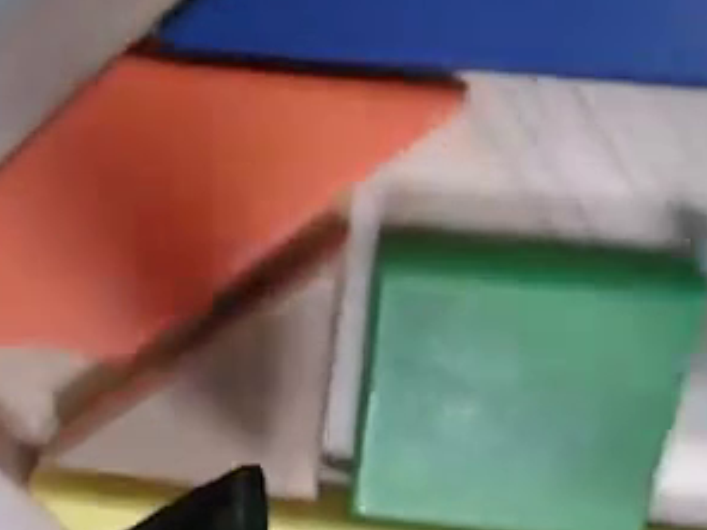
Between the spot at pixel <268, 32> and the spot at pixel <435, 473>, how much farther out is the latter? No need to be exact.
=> 24mm.
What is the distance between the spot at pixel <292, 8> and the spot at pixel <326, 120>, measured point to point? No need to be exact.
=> 13mm.
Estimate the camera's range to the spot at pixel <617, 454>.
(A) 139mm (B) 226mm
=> A
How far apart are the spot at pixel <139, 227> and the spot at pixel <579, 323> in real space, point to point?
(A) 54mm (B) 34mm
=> A
